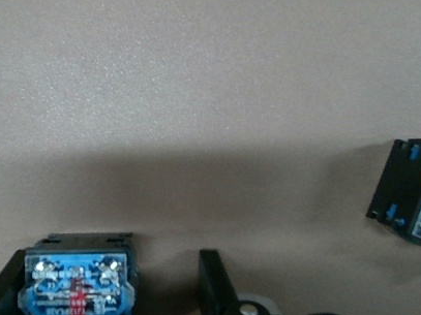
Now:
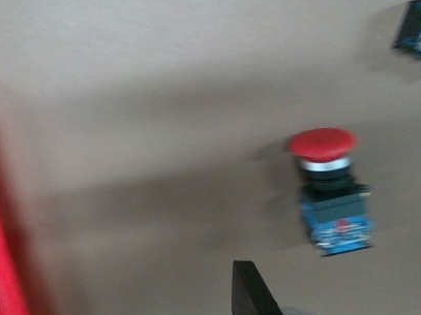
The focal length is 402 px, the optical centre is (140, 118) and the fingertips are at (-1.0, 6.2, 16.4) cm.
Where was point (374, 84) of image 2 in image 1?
[338, 275]
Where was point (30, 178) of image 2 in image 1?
out of view
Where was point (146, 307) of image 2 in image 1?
out of view
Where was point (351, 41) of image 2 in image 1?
[298, 198]
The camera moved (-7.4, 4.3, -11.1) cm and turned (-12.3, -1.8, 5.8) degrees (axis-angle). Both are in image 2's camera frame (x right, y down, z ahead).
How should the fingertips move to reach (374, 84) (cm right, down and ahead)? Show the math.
Match in image 1: (338, 275)
Lens distortion: small
With the camera's turn undone = (338, 275) rotated by (12.3, 1.8, -5.8) degrees = (353, 164)
Parallax in y = 164 - 84 = 80 px
Pixels from centre = 164 - 118 = 46 px
Depth = (focal length · move down - pixels from centre · move ahead) / parallax = (402 · 4.3 - 46 · (-11.1)) / 80 = (1728.6 - (-510.6)) / 80 = 2239.2 / 80 = 28.0 cm
Right of the camera ≈ 16.5 cm
Down from the camera ≈ -2.4 cm
Offset = (right, down, depth) - fingertips = (16.5, -2.4, 28.0) - (-1.0, 6.2, 16.4) = (17.5, -8.6, 11.6) cm
Would closing now pinch that exact spot? no
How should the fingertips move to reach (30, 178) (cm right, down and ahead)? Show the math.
Match in image 1: out of view, so can't triangulate
Estimated depth ≈ 29.9 cm
Right of the camera = (x - centre x) · depth / focal length = (30 - 140) · 29.9 / 402 = -8.2 cm
Down from the camera = (y - centre y) · depth / focal length = (178 - 118) · 29.9 / 402 = 4.5 cm
Offset = (right, down, depth) - fingertips = (-8.2, 4.5, 29.9) - (-1.0, 6.2, 16.4) = (-7.2, -1.7, 13.5) cm
Would closing now pinch that exact spot? no
